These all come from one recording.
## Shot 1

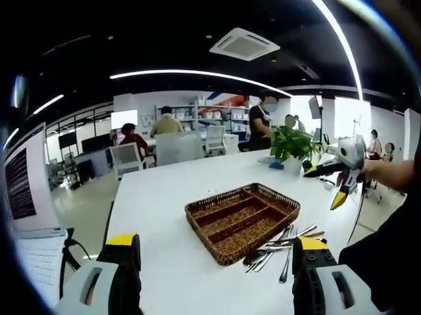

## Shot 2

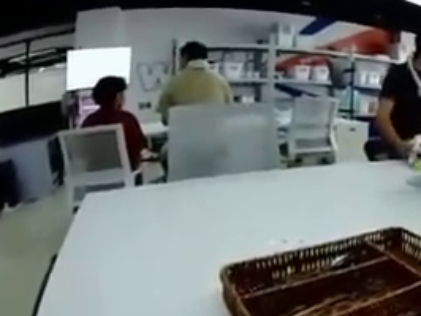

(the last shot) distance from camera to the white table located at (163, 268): 59.2 centimetres
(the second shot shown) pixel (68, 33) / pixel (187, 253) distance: 560.3 centimetres
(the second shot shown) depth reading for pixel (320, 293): 42.4 centimetres
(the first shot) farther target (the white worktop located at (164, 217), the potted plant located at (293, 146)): The potted plant
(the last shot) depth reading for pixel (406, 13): 492.4 centimetres
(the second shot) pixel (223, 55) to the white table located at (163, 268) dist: 511.8 centimetres
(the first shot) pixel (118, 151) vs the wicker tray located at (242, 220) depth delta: 113.9 centimetres
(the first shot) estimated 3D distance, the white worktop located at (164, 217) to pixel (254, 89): 561.7 centimetres
